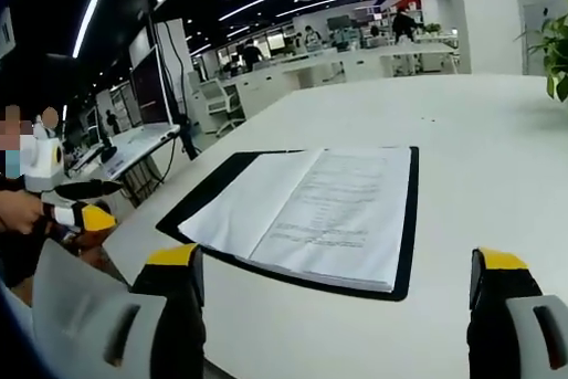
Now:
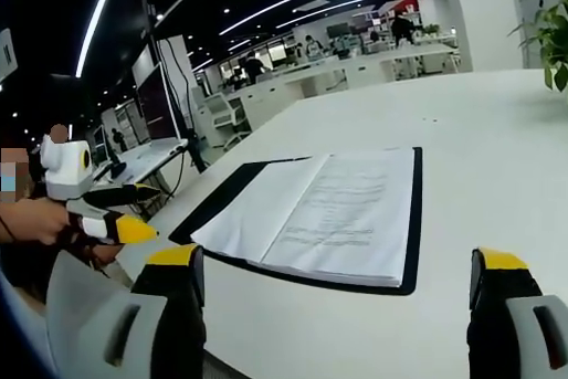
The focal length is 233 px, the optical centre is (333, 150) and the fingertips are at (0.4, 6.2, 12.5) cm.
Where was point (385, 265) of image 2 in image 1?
[377, 269]
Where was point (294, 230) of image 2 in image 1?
[284, 226]
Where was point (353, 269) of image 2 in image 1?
[344, 271]
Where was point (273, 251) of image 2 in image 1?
[262, 247]
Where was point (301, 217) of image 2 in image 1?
[292, 213]
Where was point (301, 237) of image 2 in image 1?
[291, 234]
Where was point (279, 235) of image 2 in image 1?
[268, 231]
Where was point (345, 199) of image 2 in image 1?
[338, 197]
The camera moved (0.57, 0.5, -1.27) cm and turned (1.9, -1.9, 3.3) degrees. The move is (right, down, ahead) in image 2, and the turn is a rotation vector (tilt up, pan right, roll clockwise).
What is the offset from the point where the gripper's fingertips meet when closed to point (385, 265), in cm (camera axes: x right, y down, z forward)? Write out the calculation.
In image 1: (377, 269)
Lens distortion: significant, but it mostly cancels in the depth
Without the rotation = (377, 269) rotated by (-1.9, 1.9, -3.3) degrees = (393, 277)
Parallax in y = 277 - 265 = 12 px
Pixels from centre = 277 - 150 = 127 px
Depth = (focal length * move down - pixels from centre * move ahead) / parallax = (233 * 0.5 - 127 * (-1.27)) / 12 = (116.5 - (-161.29)) / 12 = 277.79 / 12 = 23.1 cm
Right of the camera ~ 5.7 cm
Down from the camera ~ 12.7 cm
From the fingertips = (right, down, depth) - fingertips = (5.7, 12.7, 23.1) - (0.4, 6.2, 12.5) = (5.3, 6.5, 10.6) cm
Is that point where the fingertips would close? no
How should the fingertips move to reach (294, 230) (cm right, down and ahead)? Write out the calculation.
In image 1: (284, 226)
Lens distortion: small
Without the rotation = (284, 226) rotated by (-1.9, 1.9, -3.3) degrees = (296, 237)
Parallax in y = 237 - 230 = 7 px, too small to triangulate
Depth by eye ~ 32.4 cm
Right of the camera ~ -5.7 cm
Down from the camera ~ 11.7 cm
From the fingertips = (right, down, depth) - fingertips = (-5.7, 11.7, 32.4) - (0.4, 6.2, 12.5) = (-6.1, 5.5, 19.9) cm
Is that point where the fingertips would close? no
